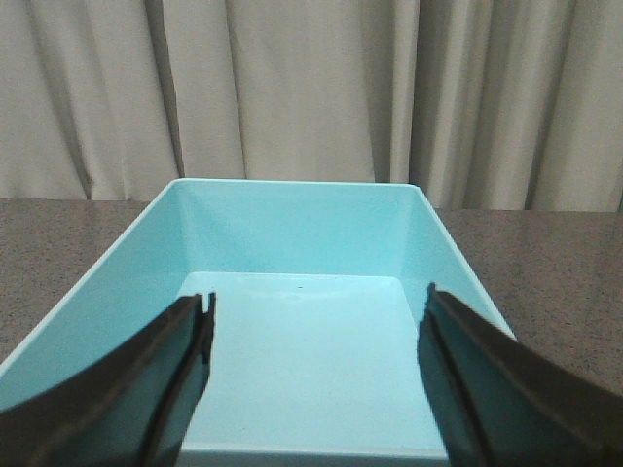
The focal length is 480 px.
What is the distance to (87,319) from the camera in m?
0.286

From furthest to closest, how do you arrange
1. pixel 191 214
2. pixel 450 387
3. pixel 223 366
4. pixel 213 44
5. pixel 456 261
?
pixel 213 44 > pixel 191 214 > pixel 223 366 > pixel 456 261 > pixel 450 387

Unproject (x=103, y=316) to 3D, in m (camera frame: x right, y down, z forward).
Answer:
(-0.134, 0.067, 0.308)

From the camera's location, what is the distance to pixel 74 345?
0.894 feet

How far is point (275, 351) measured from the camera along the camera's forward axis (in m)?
0.382

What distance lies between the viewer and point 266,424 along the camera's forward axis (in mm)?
313

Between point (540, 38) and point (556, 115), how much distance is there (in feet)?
0.395

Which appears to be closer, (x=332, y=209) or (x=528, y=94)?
(x=332, y=209)

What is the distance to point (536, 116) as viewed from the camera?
658 mm

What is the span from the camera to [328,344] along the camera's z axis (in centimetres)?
39.0

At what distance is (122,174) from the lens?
67.8 cm

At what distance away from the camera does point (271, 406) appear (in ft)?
1.075

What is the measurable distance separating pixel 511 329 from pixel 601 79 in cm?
40.5

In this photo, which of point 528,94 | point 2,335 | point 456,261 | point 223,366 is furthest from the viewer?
point 528,94

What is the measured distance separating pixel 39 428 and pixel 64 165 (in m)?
0.686

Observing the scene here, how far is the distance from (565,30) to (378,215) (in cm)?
39.6

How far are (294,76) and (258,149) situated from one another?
0.373 feet

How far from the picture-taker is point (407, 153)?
68.0 cm

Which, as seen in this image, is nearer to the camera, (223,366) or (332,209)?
(223,366)

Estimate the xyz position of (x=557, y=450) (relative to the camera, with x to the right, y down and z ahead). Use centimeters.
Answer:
(3.2, 3.2, 6.4)

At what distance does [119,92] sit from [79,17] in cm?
9.9

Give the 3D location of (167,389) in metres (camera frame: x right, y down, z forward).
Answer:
(-0.027, 0.034, 0.091)

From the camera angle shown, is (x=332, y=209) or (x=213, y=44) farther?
(x=213, y=44)
